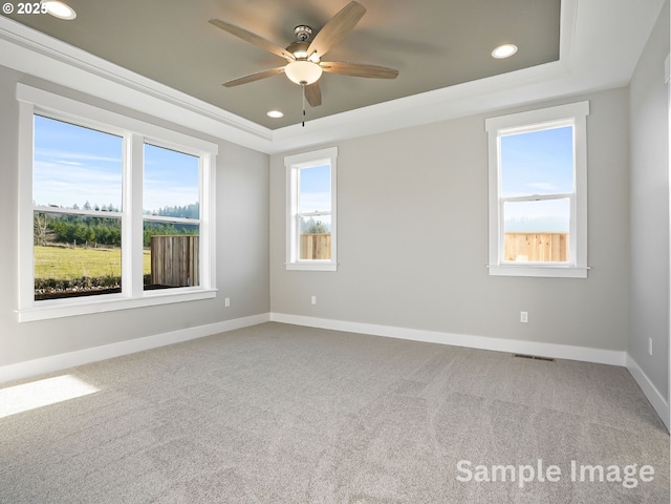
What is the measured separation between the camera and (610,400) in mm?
2682

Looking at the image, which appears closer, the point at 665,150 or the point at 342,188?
the point at 665,150

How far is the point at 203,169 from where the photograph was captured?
4969 mm

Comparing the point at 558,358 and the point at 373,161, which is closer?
the point at 558,358

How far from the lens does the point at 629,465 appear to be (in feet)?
6.17

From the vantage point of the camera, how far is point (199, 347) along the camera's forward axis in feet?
13.9

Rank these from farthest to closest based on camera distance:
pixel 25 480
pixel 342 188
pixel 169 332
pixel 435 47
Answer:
pixel 342 188, pixel 169 332, pixel 435 47, pixel 25 480

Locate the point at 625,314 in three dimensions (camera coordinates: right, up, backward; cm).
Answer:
(273, -59, -349)

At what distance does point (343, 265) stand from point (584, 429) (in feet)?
11.1

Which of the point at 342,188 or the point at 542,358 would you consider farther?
the point at 342,188

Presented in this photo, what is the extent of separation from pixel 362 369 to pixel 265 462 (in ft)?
5.39

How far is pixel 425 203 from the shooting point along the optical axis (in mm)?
4516

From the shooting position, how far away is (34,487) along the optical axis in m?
1.70

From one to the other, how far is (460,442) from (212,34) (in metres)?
3.35

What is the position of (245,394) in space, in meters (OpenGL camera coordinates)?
(-0.69, -1.09, -2.83)

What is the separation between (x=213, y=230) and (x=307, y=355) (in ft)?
7.28

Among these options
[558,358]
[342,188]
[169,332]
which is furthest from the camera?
[342,188]

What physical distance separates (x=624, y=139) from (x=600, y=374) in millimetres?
2169

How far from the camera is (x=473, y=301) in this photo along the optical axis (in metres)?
4.21

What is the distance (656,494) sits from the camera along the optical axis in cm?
166

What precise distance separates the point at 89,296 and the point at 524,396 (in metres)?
4.12

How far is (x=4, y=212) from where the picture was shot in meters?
3.13

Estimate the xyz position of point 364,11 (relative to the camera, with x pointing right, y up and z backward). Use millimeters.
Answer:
(172, 1432, -2201)
